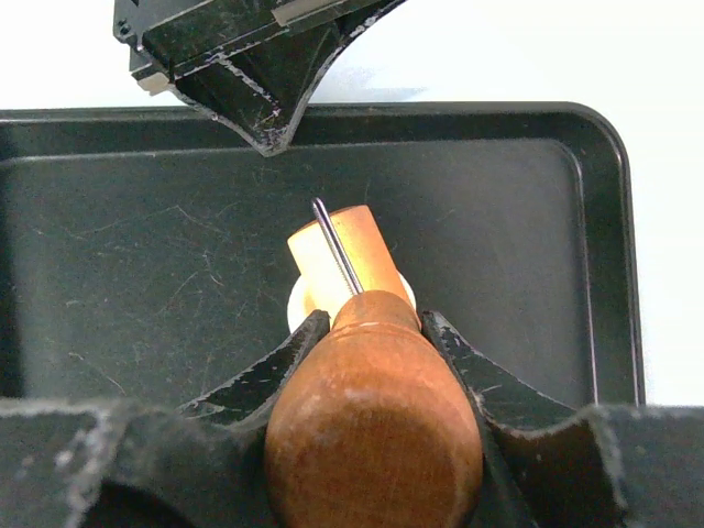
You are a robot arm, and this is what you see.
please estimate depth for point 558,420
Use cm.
6.6 cm

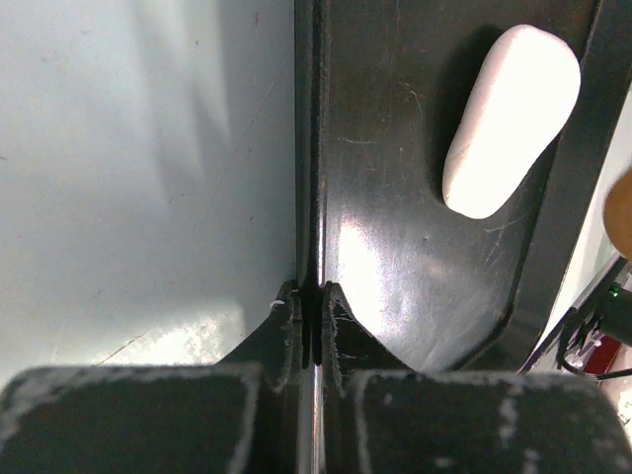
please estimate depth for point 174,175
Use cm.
10.8 cm

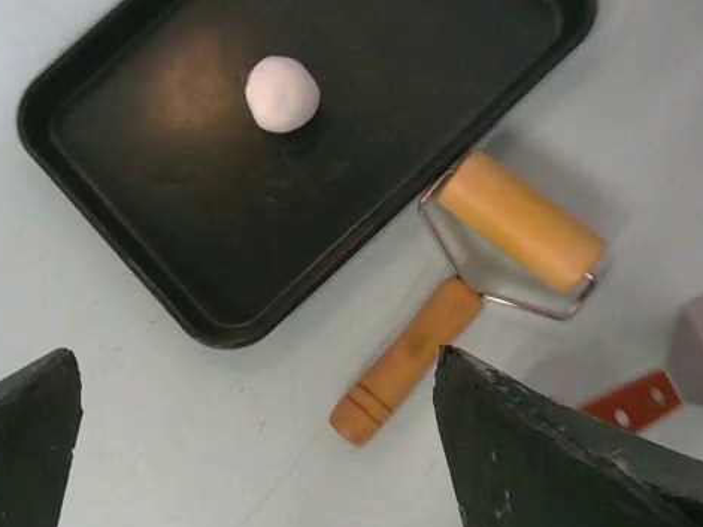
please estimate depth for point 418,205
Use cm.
42.9 cm

